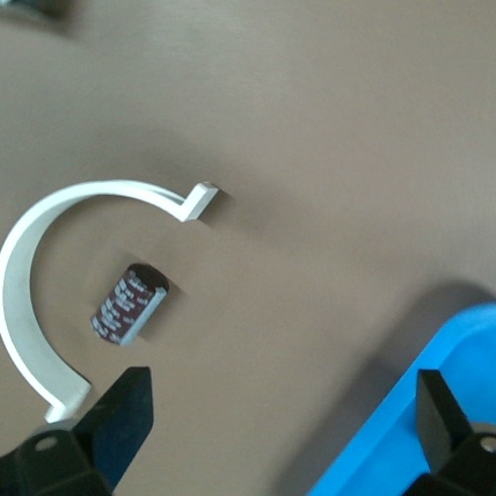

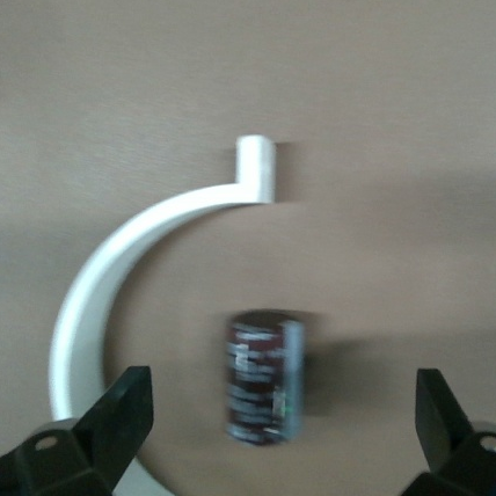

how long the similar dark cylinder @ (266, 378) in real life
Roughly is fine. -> 0.05 metres
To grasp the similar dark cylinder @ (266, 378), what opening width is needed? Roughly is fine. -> 0.03 metres
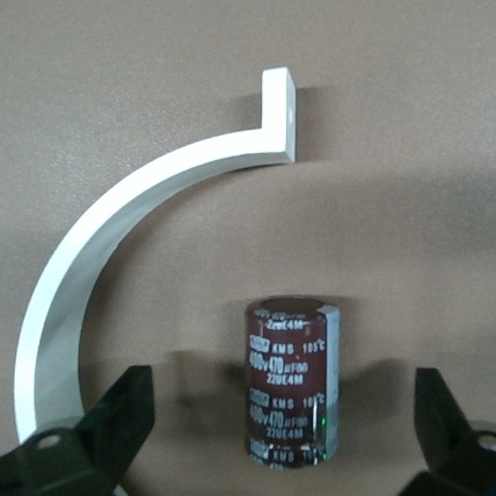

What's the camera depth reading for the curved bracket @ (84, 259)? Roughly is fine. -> 0.14 metres
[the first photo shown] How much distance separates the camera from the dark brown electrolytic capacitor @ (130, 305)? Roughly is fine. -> 0.28 metres
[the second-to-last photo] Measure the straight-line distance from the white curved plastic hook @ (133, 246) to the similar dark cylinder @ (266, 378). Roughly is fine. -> 0.07 metres
